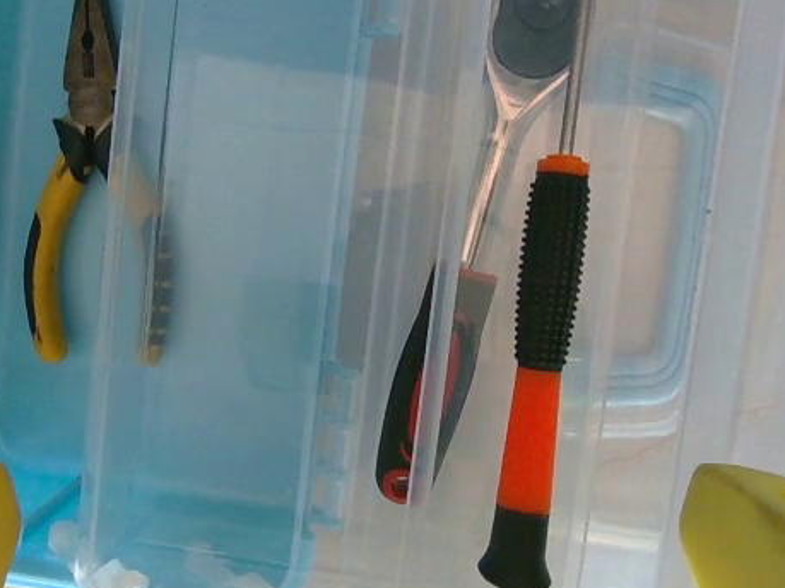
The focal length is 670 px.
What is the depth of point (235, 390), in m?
0.27
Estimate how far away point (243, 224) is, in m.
0.27
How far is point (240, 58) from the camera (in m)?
0.26
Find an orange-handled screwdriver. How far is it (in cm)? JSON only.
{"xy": [554, 236], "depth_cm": 14.6}
